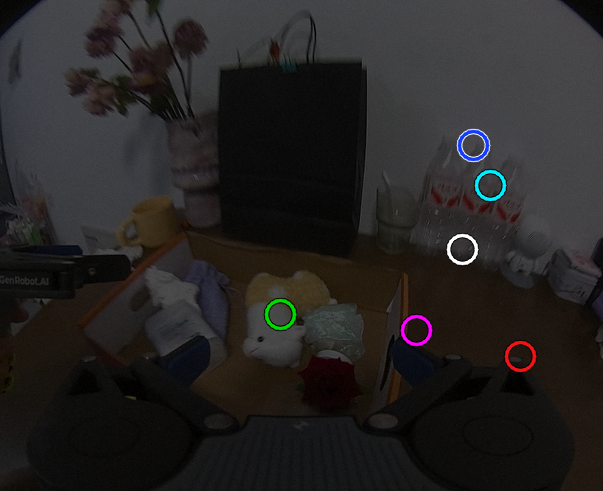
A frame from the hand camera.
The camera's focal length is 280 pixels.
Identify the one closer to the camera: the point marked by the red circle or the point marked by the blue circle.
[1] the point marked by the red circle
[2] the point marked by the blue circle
[1] the point marked by the red circle
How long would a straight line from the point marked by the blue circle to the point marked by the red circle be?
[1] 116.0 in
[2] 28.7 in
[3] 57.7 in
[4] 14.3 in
[4] 14.3 in
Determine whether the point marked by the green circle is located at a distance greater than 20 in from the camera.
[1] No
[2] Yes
[1] No
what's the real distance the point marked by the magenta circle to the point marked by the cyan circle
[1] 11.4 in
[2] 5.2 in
[1] 11.4 in
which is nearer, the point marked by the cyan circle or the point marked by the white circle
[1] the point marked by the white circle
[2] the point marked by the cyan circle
[2] the point marked by the cyan circle
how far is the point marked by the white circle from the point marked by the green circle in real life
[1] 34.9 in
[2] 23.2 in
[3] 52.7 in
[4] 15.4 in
[4] 15.4 in
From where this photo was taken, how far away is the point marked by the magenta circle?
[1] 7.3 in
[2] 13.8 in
[2] 13.8 in
